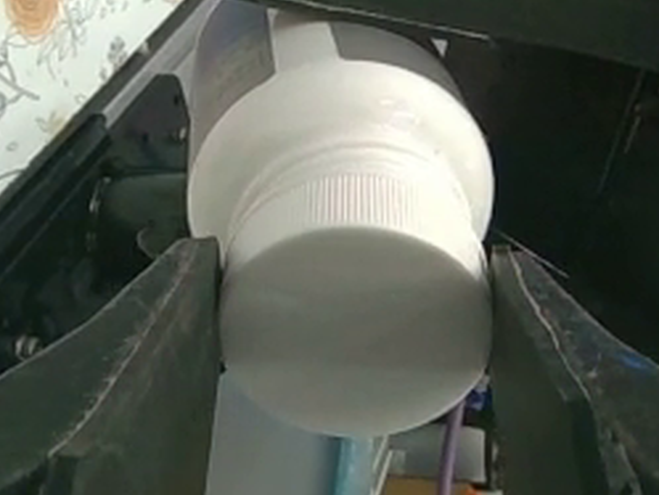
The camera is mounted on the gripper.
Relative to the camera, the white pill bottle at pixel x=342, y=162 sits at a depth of 14.6 centimeters.
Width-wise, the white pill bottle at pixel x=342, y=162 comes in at 4.9 centimeters.
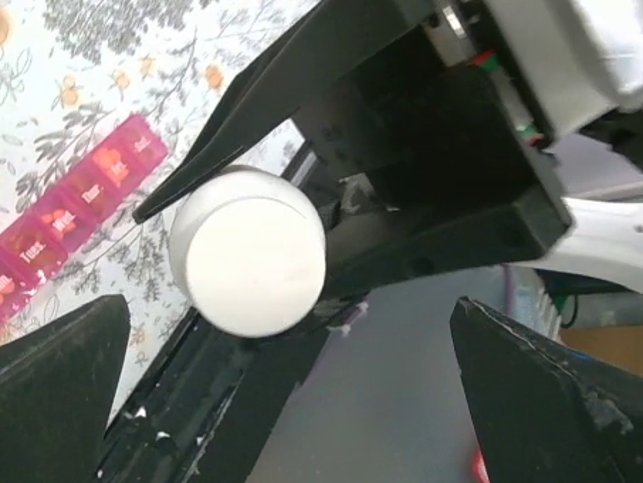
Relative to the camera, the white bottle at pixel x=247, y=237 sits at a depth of 15.1 centimeters.
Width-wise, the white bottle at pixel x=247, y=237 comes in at 4.4 centimeters.
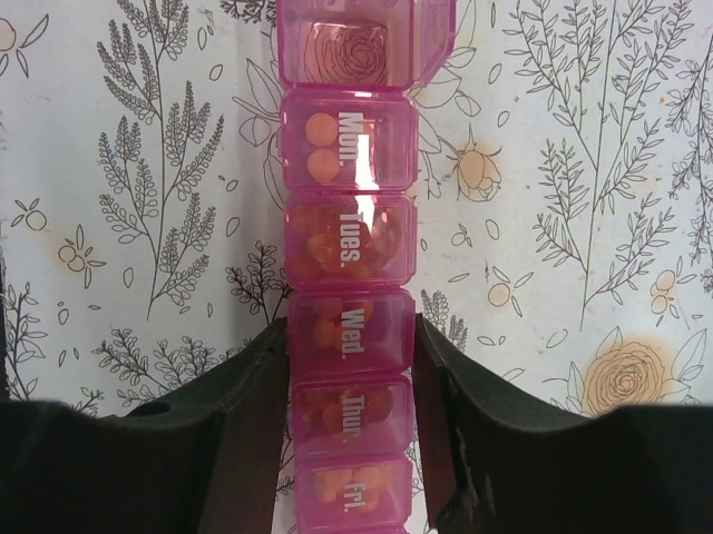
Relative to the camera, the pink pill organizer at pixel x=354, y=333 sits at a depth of 13.2 centimeters.
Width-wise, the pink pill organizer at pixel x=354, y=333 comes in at 2.7 centimeters.
